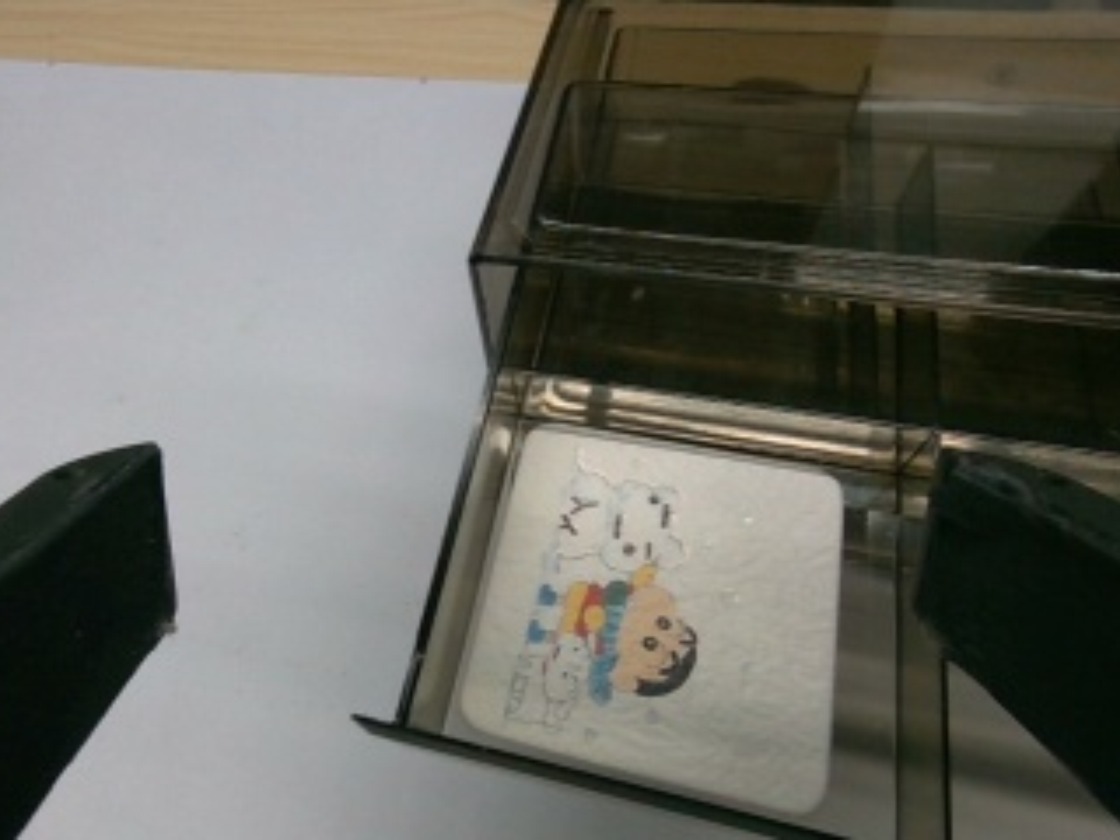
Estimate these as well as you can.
Hey, how wide's the white cartoon coaster, in inches? -> Maybe 2.3 inches.
